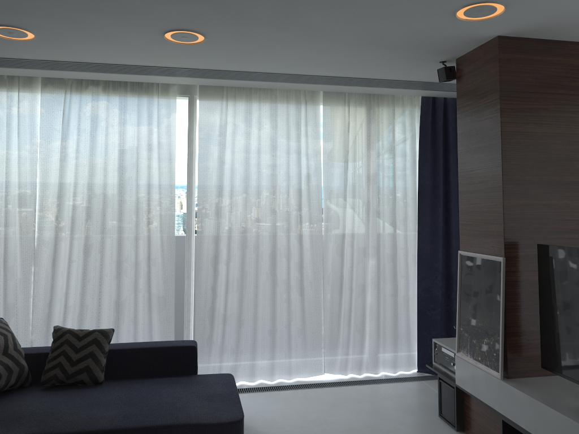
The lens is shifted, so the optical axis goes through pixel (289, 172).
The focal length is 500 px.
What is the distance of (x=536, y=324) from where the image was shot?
2966mm

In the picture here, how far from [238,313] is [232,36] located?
2358 millimetres

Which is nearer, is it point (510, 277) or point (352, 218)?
point (510, 277)

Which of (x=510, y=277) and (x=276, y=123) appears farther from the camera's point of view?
(x=276, y=123)

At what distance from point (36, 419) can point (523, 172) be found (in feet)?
10.3

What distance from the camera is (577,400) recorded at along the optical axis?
2.58 m

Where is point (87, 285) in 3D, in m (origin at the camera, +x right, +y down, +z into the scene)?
(-1.66, 0.92, 4.09)

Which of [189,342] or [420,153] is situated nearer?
[189,342]

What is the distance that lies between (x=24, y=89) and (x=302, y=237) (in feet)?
8.68

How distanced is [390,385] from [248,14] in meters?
3.24

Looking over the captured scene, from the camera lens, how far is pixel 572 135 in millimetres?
3108

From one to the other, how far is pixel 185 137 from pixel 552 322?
314cm

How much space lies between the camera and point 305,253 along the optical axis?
4.46 metres

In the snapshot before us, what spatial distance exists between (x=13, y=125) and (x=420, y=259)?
3.71m

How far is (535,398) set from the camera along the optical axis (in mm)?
2606

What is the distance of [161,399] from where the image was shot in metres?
3.05

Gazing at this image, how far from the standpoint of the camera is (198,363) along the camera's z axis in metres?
4.19

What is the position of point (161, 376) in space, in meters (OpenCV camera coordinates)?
(-0.91, 1.45, 3.56)

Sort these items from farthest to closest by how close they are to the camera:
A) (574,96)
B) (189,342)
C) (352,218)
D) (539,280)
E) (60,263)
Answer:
(352,218)
(60,263)
(189,342)
(574,96)
(539,280)

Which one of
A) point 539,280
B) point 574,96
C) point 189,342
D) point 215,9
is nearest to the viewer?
point 215,9

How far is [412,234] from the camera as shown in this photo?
4670mm

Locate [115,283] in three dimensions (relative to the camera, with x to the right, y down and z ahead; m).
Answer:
(-1.45, 0.92, 4.15)

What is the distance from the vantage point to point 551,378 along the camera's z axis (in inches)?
115
